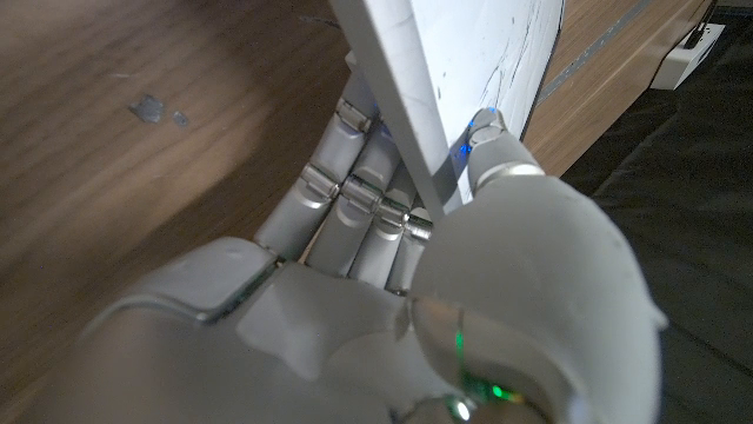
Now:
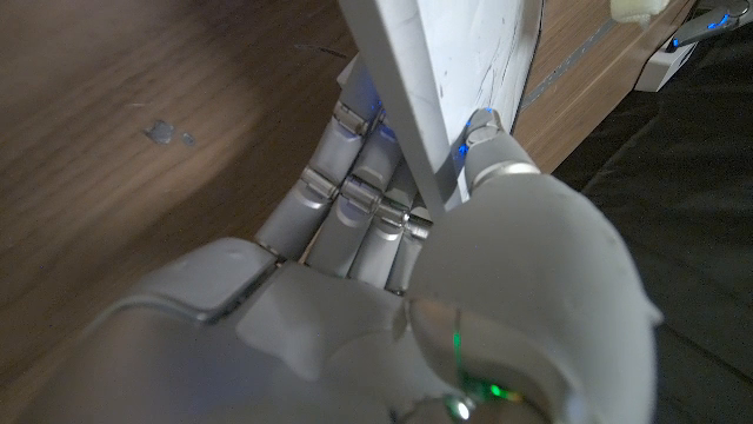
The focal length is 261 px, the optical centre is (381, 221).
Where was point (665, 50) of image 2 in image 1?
[683, 46]
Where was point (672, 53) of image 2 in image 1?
[691, 49]
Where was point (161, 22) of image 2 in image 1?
out of view
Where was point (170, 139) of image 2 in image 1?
[159, 118]
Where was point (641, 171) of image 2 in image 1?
[659, 171]
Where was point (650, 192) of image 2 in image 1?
[668, 193]
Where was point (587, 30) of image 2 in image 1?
[608, 20]
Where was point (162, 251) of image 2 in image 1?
[152, 244]
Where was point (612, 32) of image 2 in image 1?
[632, 23]
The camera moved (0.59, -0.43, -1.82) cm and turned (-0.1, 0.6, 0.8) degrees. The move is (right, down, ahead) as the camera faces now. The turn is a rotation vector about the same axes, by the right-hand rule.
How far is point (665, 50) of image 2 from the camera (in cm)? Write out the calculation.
Same point in image 1: (683, 46)
Lens distortion: small, but non-square pixels can throw off triangulation
Depth ≈ 69.0 cm
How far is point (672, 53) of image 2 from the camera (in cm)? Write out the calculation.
Same point in image 1: (691, 49)
Lens distortion: small, but non-square pixels can throw off triangulation
Depth ≈ 68.0 cm
